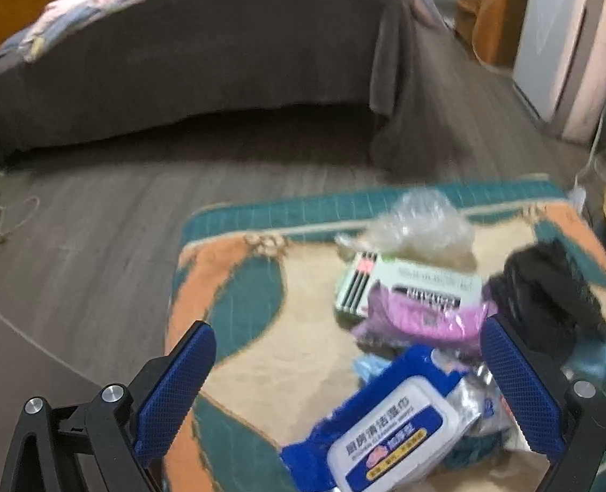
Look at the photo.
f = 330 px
the blue wet-wipe pack at column 381, row 433 camera range - 19.3 centimeters
sensor-to-point column 426, row 282 distance - 28.6 centimeters
point-to-point distance the blue wet-wipe pack at column 381, row 433–point column 299, row 163 - 71.4 centimeters
z offset point column 299, row 163 from point column 565, row 308 - 61.7 centimeters
point column 558, row 93/point column 219, row 210 farther from lens - Point column 558, row 93
estimated depth of point column 332, row 109 - 98.2 centimeters
point column 136, row 155 depth - 93.5 centimeters
